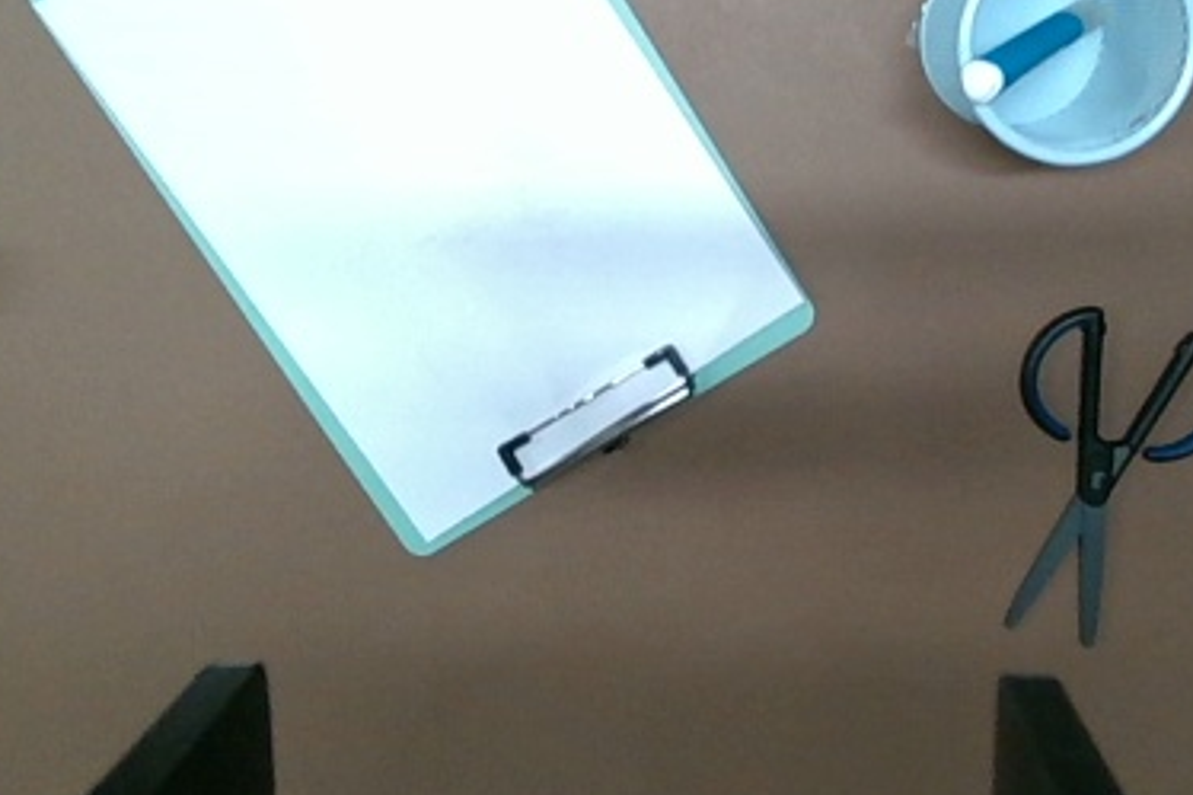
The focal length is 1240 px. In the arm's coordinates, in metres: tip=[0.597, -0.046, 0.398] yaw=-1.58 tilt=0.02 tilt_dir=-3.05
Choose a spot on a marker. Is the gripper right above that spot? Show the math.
Marker: at (1038, 59)
Where the gripper would land: (691, 268)
Gap right in the image ≈ 0.148 m
Gap up in the image ≈ 0.090 m
Image right, in the arm's axes = (cos(yaw), sin(yaw)) = (cos(-1.58), sin(-1.58)) = (-0.009, -1.000)
Image up, in the arm's axes = (-sin(yaw), cos(yaw)) = (1.000, -0.009)
Move = gap right · image right + gap up · image up = 0.148 · (-0.009, -1.000) + 0.090 · (1.000, -0.009) = (0.089, -0.149) m
New position = tip + move = (0.597, -0.046) + (0.089, -0.149) = (0.686, -0.195) m
Length of the move = √(0.089² + (-0.149)²) = 0.174 m
Lined up (within 0.02 m)? 0.174 ≥ 0.02, so no
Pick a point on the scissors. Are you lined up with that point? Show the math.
Scissors: at (1095, 470)
Where the gripper would land: (691, 268)
Gap right in the image ≈ 0.185 m
Gap up in the image ≈ -0.098 m
Image right, in the arm's axes = (cos(yaw), sin(yaw)) = (cos(-1.58), sin(-1.58)) = (-0.009, -1.000)
Image up, in the arm's axes = (-sin(yaw), cos(yaw)) = (1.000, -0.009)
Move = gap right · image right + gap up · image up = 0.185 · (-0.009, -1.000) + (-0.098) · (1.000, -0.009) = (-0.100, -0.184) m
New position = tip + move = (0.597, -0.046) + (-0.100, -0.184) = (0.497, -0.230) m
Length of the move = √((-0.100)² + (-0.184)²) = 0.209 m
Lined up (within 0.02 m)? 0.209 ≥ 0.02, so no
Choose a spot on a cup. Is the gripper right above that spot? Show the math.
Cup: at (1185, 78)
Where the gripper would land: (691, 268)
Gap right in the image ≈ 0.185 m
Gap up in the image ≈ 0.082 m
Image right, in the arm's axes = (cos(yaw), sin(yaw)) = (cos(-1.58), sin(-1.58)) = (-0.009, -1.000)
Image up, in the arm's axes = (-sin(yaw), cos(yaw)) = (1.000, -0.009)
Move = gap right · image right + gap up · image up = 0.185 · (-0.009, -1.000) + 0.082 · (1.000, -0.009) = (0.080, -0.186) m
New position = tip + move = (0.597, -0.046) + (0.080, -0.186) = (0.677, -0.232) m
Length of the move = √(0.080² + (-0.186)²) = 0.202 m
Lined up (within 0.02 m)? 0.202 ≥ 0.02, so no
